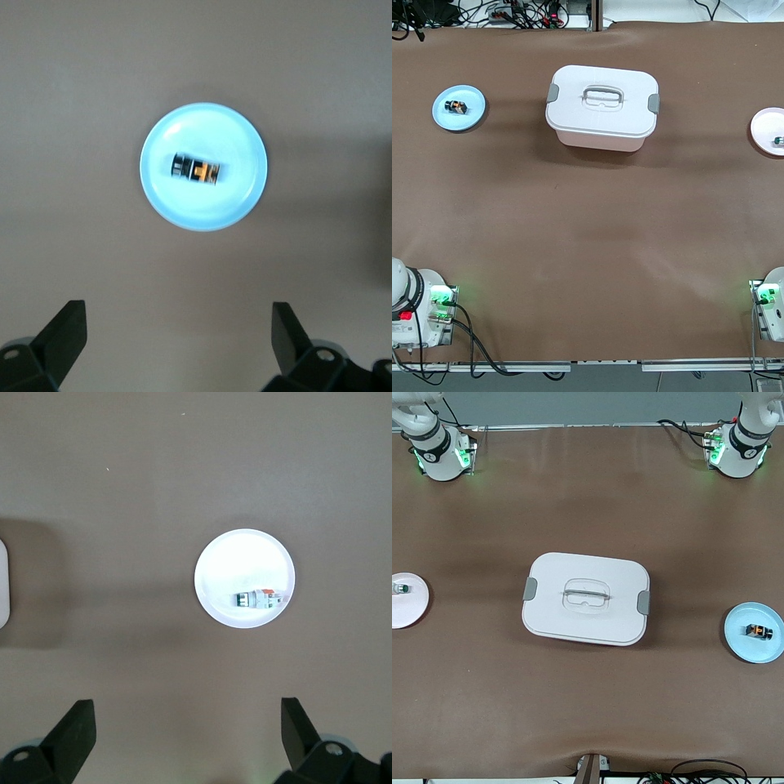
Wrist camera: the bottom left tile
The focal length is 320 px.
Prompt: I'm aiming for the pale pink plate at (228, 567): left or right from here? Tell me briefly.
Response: Compared with the jaws, the pale pink plate at (228, 567) is off to the right.

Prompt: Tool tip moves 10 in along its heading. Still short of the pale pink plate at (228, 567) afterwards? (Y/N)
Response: Y

